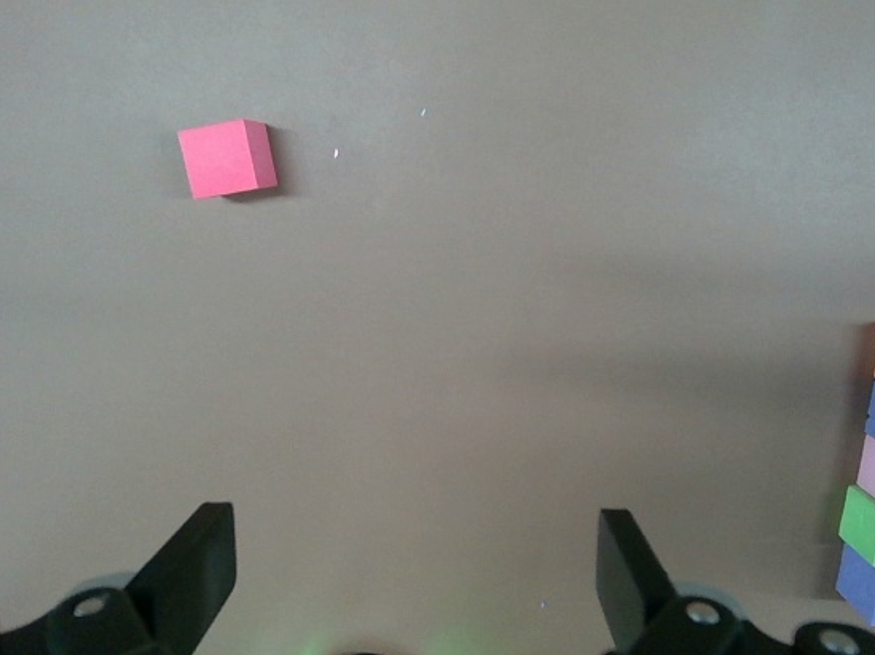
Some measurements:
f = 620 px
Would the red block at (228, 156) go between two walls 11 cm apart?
Yes.

